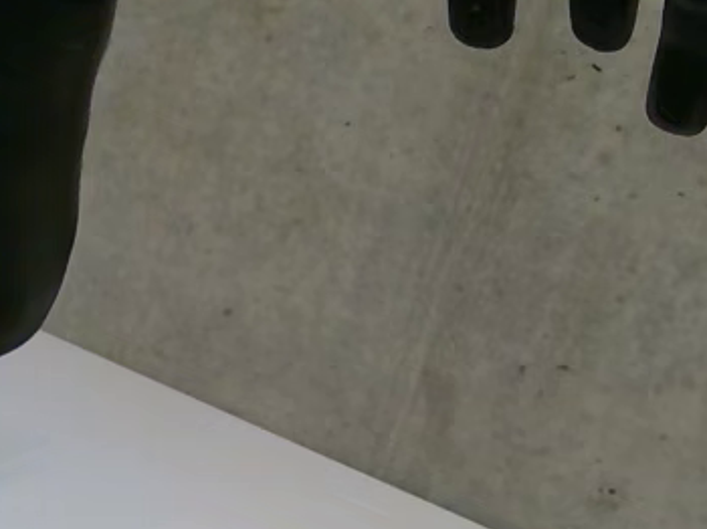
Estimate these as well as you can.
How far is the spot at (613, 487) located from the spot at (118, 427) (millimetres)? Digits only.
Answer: 446
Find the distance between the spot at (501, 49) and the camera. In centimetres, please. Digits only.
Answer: 72.3
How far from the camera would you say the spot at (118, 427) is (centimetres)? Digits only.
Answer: 73.0
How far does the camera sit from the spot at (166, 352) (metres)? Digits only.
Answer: 0.877
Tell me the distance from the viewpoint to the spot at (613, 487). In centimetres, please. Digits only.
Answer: 67.7
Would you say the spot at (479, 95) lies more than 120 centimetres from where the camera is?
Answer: no
